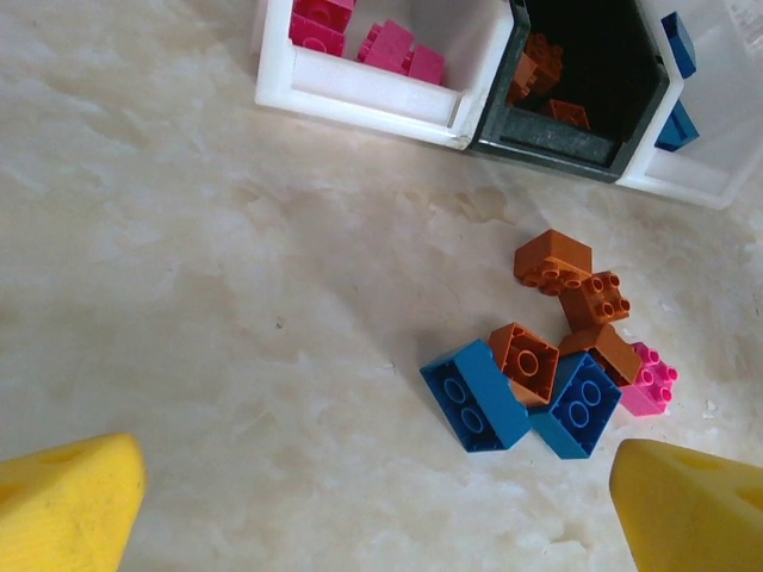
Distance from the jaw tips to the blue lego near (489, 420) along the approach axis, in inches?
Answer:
3.6 in
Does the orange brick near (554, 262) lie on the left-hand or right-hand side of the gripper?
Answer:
Right
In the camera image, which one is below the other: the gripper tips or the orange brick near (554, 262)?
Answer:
The gripper tips
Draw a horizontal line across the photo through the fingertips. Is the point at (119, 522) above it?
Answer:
No
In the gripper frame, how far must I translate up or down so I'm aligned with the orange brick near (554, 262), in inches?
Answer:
Down 1.2 in
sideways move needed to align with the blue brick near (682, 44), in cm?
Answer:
Right 23.0 cm
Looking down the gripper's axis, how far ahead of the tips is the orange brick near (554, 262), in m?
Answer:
0.175 m
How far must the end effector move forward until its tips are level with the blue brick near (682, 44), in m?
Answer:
0.329 m
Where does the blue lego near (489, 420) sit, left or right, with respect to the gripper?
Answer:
Right
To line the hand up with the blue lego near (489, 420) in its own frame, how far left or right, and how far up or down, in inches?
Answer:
Right 2.0 in; down 2.8 in
